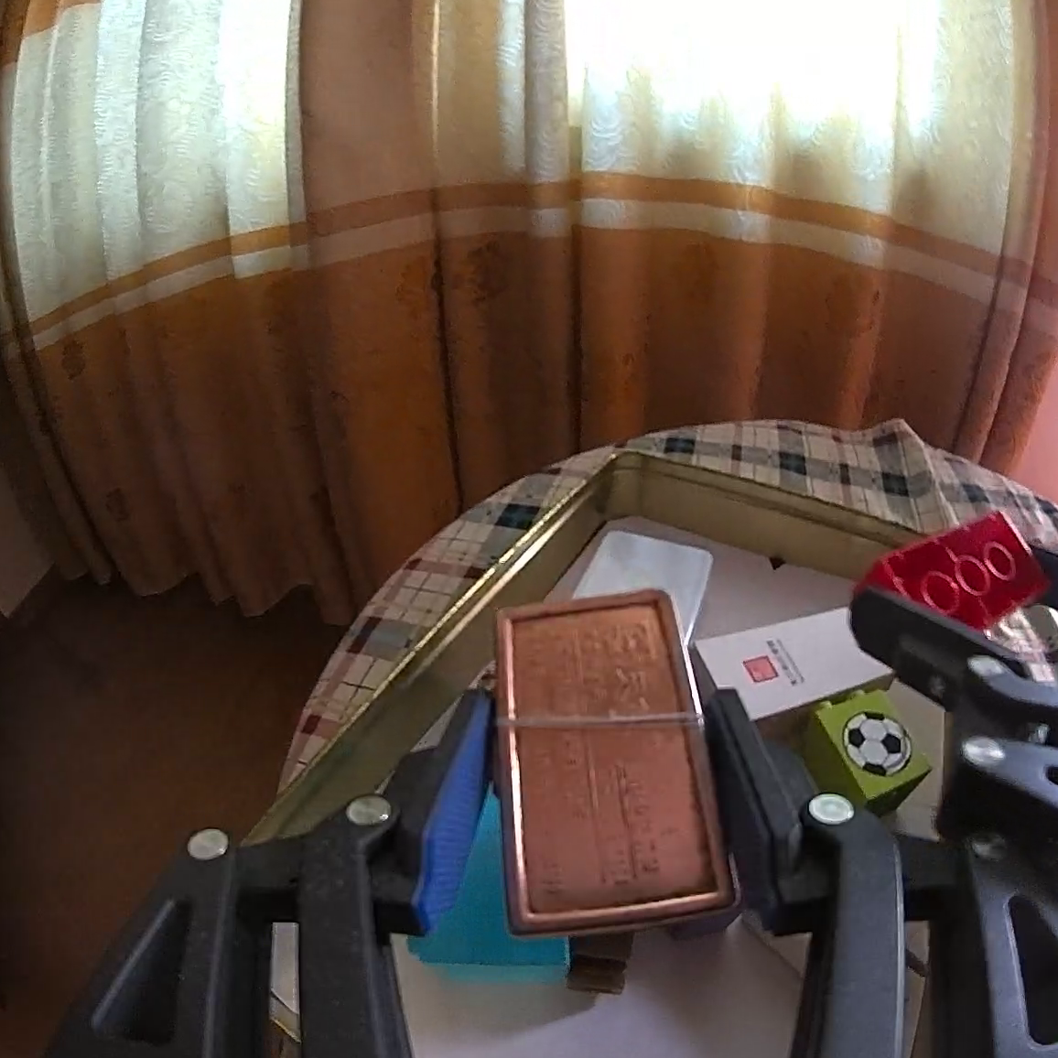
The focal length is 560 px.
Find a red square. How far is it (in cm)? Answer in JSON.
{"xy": [761, 670], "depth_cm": 19.9}
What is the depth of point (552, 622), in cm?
12.6
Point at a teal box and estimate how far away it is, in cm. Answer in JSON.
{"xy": [488, 925], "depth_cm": 11.9}
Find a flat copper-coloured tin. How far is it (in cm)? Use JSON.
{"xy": [611, 761], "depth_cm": 10.3}
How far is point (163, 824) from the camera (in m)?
0.68
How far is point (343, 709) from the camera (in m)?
0.21
